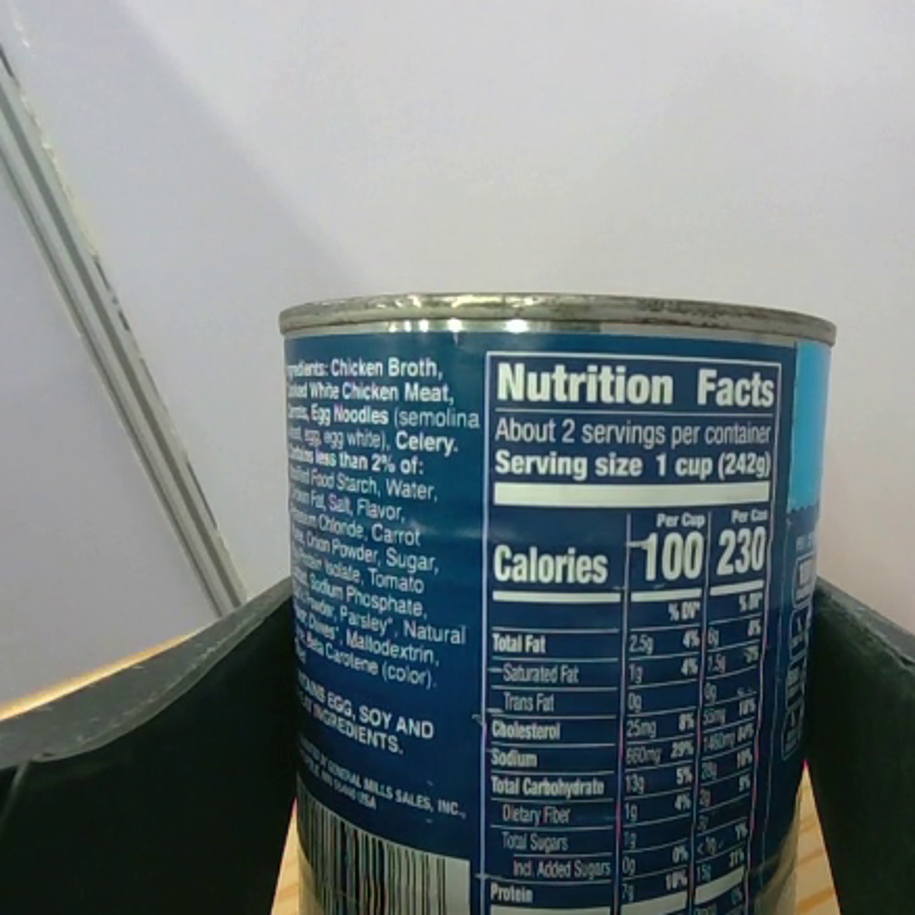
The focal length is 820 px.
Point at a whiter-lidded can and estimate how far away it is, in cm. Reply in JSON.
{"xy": [556, 491], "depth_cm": 8.9}
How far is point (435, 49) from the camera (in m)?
0.409
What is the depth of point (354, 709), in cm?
10.1
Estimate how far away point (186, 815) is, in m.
0.092
